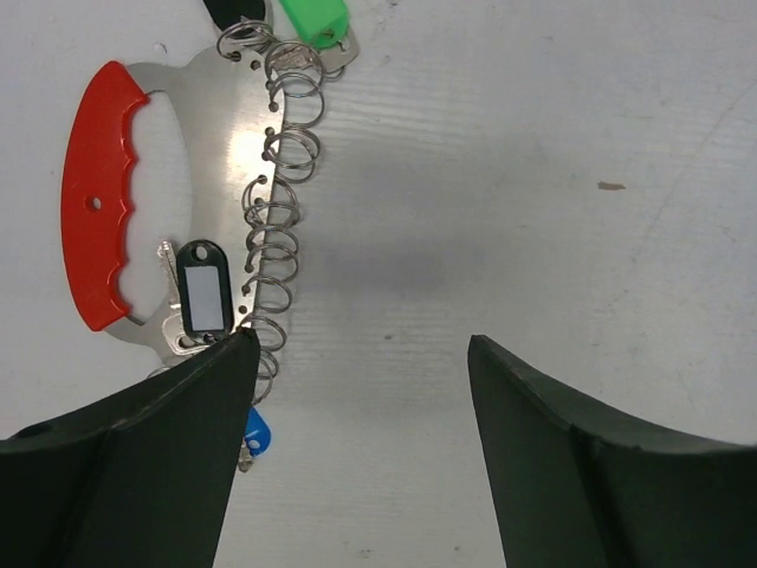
Sideways, where's the blue tag seen at (256,432) compared to the fingertips?
a: 6 centimeters to the right b: 6 centimeters to the left
b: 6 centimeters to the left
What is the fingertip distance to the red grip seen at (96,204)?
a: 8 centimeters b: 14 centimeters
b: 14 centimeters
How far forward must the end effector still travel before its fingertips draw level with the blue tag seen at (256,432)? I need it in centimeters. Roughly is fine.
1 centimeter
Determine if the end effector, advanced 5 centimeters along its pointing direction, would still be short of the green-tagged key seen at (322,20).
a: Yes b: No
a: Yes
